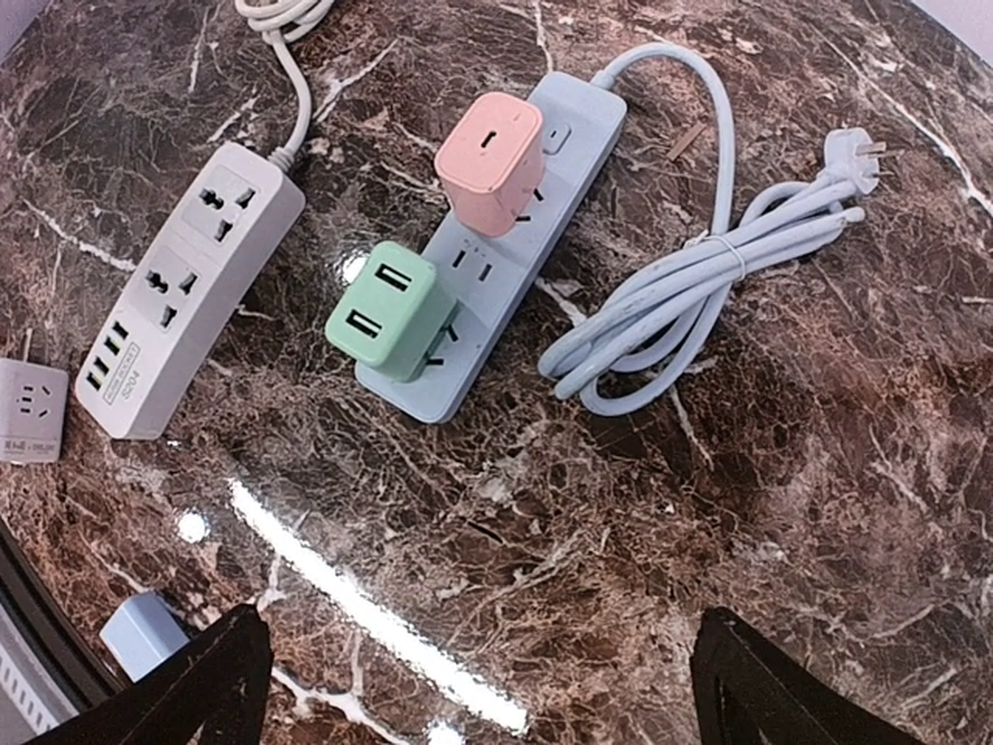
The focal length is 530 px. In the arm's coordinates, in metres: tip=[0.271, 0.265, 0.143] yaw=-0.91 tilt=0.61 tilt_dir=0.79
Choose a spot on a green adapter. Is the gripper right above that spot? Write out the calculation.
Green adapter: at (388, 322)
Where the gripper would land: (512, 540)
Gap right in the image ≈ -0.036 m
Gap up in the image ≈ 0.080 m
Image right, in the arm's axes = (cos(yaw), sin(yaw)) = (cos(-0.91), sin(-0.91)) = (0.614, -0.790)
Image up, in the arm's axes = (-sin(yaw), cos(yaw)) = (0.790, 0.614)
Move = gap right × image right + gap up × image up = -0.036 × (0.614, -0.790) + 0.080 × (0.790, 0.614) = (0.041, 0.078) m
Target = tip + move = (0.271, 0.265) + (0.041, 0.078) = (0.312, 0.343) m
Length of the move = √(0.041² + 0.078²) = 0.088 m
Lined up (within 0.02 m)? 0.088 ≥ 0.02, so no
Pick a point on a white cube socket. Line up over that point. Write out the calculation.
White cube socket: at (33, 388)
Where the gripper would land: (512, 540)
Gap right in the image ≈ -0.271 m
Gap up in the image ≈ 0.066 m
Image right, in the arm's axes = (cos(yaw), sin(yaw)) = (cos(-0.91), sin(-0.91)) = (0.614, -0.790)
Image up, in the arm's axes = (-sin(yaw), cos(yaw)) = (0.790, 0.614)
Move = gap right × image right + gap up × image up = -0.271 × (0.614, -0.790) + 0.066 × (0.790, 0.614) = (-0.114, 0.255) m
Target = tip + move = (0.271, 0.265) + (-0.114, 0.255) = (0.157, 0.520) m
Length of the move = √((-0.114)² + 0.255²) = 0.279 m
Lined up before the move (within 0.02 m)? 0.279 ≥ 0.02, so no
